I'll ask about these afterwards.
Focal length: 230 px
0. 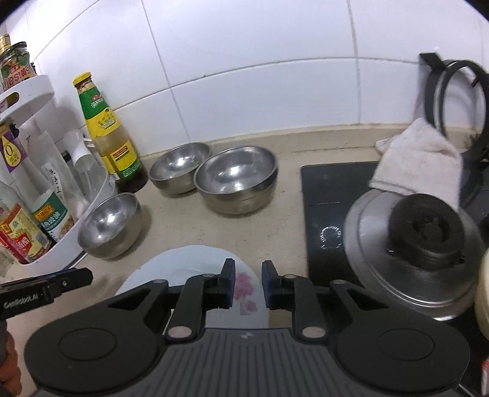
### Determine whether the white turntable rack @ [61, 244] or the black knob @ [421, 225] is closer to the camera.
The black knob.

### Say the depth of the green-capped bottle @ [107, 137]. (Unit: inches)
13.5 inches.

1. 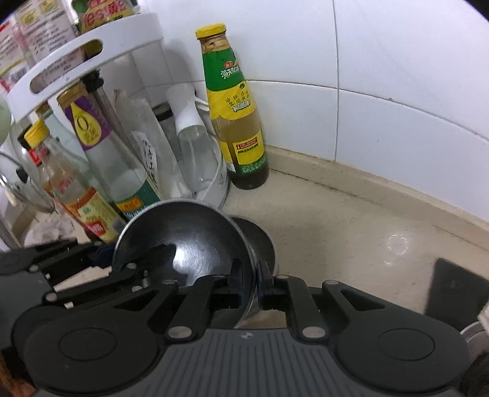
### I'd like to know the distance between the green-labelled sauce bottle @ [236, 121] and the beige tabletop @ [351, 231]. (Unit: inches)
8.8 inches.

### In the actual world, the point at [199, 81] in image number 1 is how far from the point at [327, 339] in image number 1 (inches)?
16.9 inches.

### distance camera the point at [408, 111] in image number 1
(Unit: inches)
8.1 inches.

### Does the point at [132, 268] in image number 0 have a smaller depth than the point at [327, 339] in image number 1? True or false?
False.

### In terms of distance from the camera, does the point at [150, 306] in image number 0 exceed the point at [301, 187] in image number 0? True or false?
False.

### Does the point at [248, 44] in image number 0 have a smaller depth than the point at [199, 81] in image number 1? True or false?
True.

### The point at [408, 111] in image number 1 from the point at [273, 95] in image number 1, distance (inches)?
7.7 inches.

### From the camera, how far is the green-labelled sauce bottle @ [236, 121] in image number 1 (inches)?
11.4 inches.

